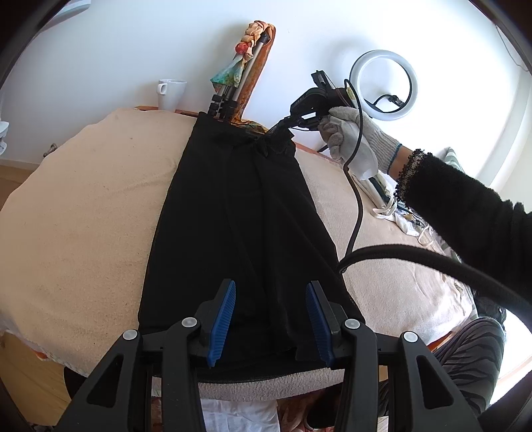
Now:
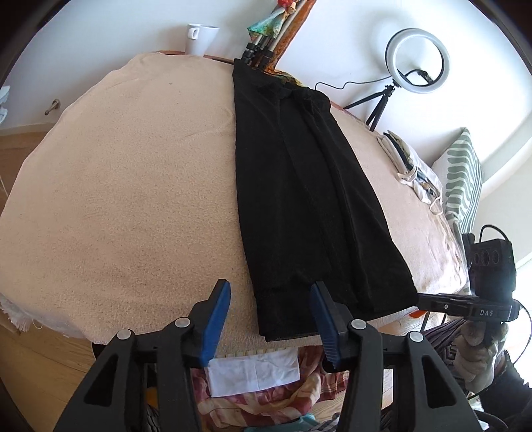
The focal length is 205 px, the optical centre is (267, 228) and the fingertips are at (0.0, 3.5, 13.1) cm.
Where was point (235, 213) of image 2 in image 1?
[143, 254]
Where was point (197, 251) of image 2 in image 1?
[101, 284]
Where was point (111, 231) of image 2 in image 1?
[49, 259]
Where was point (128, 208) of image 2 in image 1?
[63, 243]
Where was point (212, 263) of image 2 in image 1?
[110, 296]
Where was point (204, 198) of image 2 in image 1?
[119, 238]
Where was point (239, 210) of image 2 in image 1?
[150, 252]
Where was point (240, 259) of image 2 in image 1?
[135, 296]
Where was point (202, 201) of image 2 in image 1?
[117, 241]
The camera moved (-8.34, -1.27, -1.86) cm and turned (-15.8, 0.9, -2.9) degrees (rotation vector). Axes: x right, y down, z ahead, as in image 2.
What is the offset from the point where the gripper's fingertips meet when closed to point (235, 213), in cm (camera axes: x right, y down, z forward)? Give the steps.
In image 1: (143, 254)
Lens distortion: too large to triangulate
Estimated depth ≈ 16.9 cm
Right of the camera = (x − centre x) × depth ÷ focal length = (235 − 267) × 16.9 ÷ 205 = -2.6 cm
Down from the camera = (y − centre y) × depth ÷ focal length = (213 − 228) × 16.9 ÷ 205 = -1.2 cm
Offset = (right, down, depth) − fingertips = (-2.6, -1.2, 16.9) − (0.0, 3.5, 13.1) = (-2.6, -4.7, 3.8) cm
Between the fingers? no
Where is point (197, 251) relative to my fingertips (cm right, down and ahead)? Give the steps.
In image 1: (101, 284)
Lens distortion: too large to triangulate
Estimated depth ≈ 13.9 cm
Right of the camera ≈ -5.0 cm
Down from the camera ≈ 1.6 cm
Offset = (right, down, depth) − fingertips = (-5.0, 1.6, 13.9) − (0.0, 3.5, 13.1) = (-5.0, -1.9, 0.8) cm
Between the fingers? no
